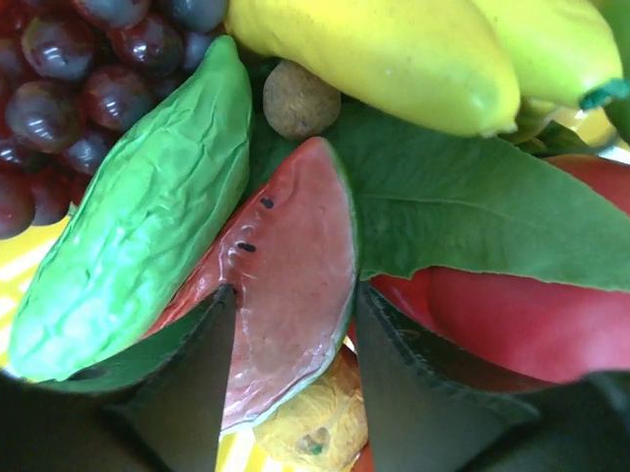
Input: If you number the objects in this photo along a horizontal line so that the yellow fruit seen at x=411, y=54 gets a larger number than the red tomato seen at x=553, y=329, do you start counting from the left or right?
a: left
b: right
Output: b: right
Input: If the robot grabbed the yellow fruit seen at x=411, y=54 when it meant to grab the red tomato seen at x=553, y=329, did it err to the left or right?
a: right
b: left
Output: b: left
